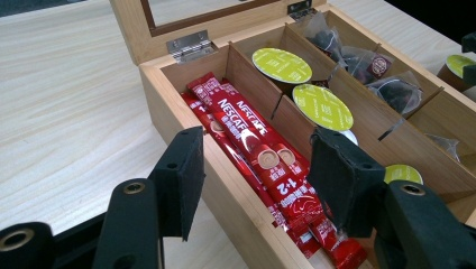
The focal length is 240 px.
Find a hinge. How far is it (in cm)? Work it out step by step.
Position in the image: (191, 47)
Endpoints: (170, 53), (210, 41)
Span in the image = √((210 - 170)² + (53 - 41)²) = 42 px
True span ≈ 3.7 cm
Distance = focal length × true span / span in the image = 240 × 3.7 / 42 = 21.1 cm
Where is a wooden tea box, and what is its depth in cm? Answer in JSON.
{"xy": [252, 25], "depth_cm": 23.2}
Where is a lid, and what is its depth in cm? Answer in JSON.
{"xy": [222, 17], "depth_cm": 21.2}
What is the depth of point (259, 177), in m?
0.17
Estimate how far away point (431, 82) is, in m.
0.22
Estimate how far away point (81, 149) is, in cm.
21.9
